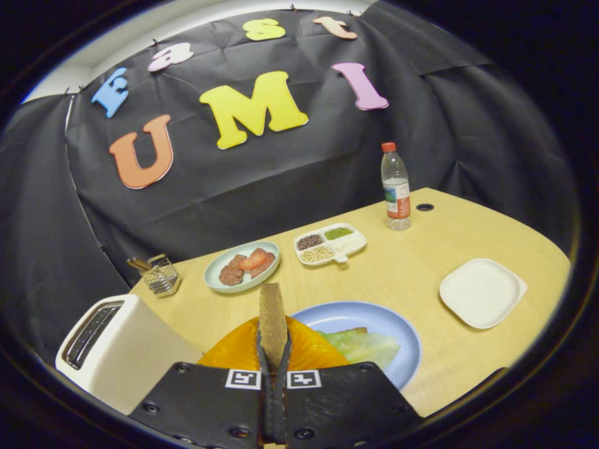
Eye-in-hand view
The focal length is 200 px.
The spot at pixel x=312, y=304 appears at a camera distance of 0.312 metres.
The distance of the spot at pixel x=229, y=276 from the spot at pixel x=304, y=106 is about 0.727 metres.
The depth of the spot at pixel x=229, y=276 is 0.436 metres.
